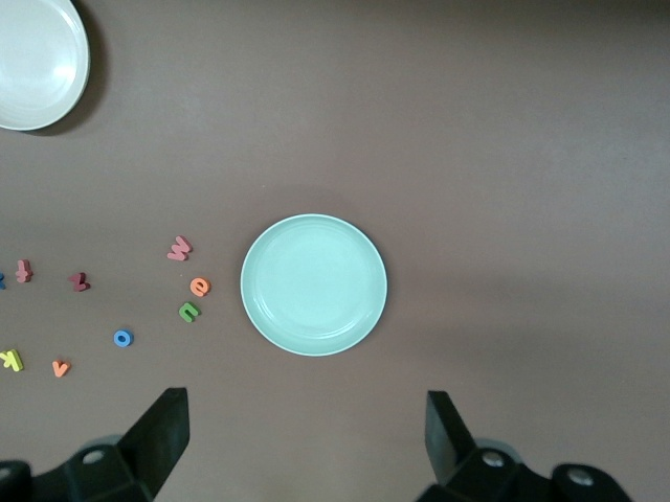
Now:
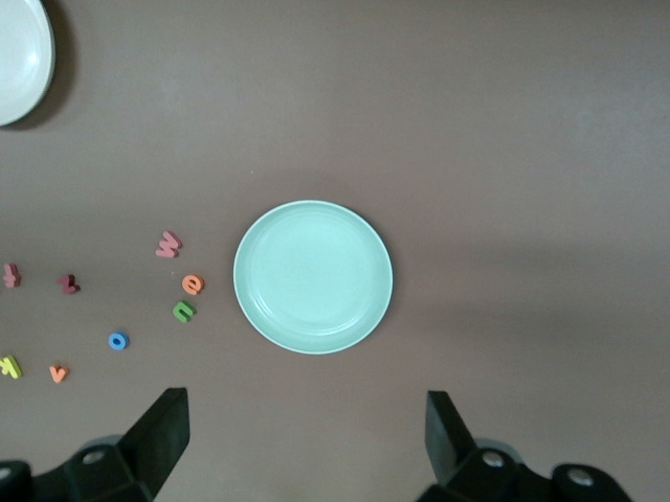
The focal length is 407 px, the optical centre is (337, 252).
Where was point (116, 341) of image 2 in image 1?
[121, 338]
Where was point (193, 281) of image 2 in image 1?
[200, 284]
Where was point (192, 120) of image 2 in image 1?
[211, 136]
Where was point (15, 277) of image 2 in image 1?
[27, 273]
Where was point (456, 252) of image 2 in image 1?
[445, 267]
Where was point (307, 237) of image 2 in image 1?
[310, 248]
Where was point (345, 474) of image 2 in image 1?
[333, 473]
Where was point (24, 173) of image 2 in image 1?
[47, 175]
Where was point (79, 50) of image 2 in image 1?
[110, 67]
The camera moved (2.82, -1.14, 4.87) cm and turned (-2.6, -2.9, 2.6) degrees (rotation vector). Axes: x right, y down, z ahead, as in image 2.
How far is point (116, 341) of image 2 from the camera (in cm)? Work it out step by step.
Match in image 1: (121, 338)
Lens distortion: small
Without the rotation = (121, 338) rotated by (2.6, 2.9, -2.6) degrees = (152, 326)
Disparity in x = 152 - 116 = 36 px
Pixels from centre = 152 - 337 = -185 px
Depth = (focal length × move right - pixels from centre × move ahead) / disparity = (407 × 2.82 - (-185) × 4.87) / 36 = (1147.74 - (-900.95)) / 36 = 2048.69 / 36 = 56.9 cm
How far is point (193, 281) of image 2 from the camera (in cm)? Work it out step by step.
Match in image 1: (200, 284)
Lens distortion: small
Without the rotation = (200, 284) rotated by (2.6, 2.9, -2.6) degrees = (224, 271)
Disparity in x = 224 - 193 = 31 px
Pixels from centre = 224 - 337 = -113 px
Depth = (focal length × move right - pixels from centre × move ahead) / disparity = (407 × 2.82 - (-113) × 4.87) / 31 = (1147.74 - (-550.31)) / 31 = 1698.05 / 31 = 54.8 cm
